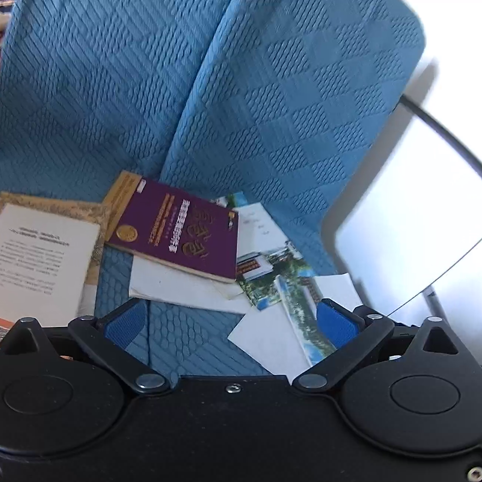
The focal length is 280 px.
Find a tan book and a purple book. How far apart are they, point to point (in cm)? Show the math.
Tan book: at (70, 208), depth ~ 34.5 cm
Purple book: at (158, 221), depth ~ 41.3 cm
Gap in the image plane ~ 12.1 cm
Depth gap = 41.3 - 34.5 = 6.8 cm
Straight-line distance = sqrt(gap in the image plane**2 + depth gap**2) = sqrt(12.1**2 + 6.8**2) = 13.9 cm
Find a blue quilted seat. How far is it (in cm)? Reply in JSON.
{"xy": [267, 99], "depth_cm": 38.8}
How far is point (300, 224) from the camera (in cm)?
58.6
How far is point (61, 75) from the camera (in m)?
0.312
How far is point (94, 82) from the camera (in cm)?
34.6
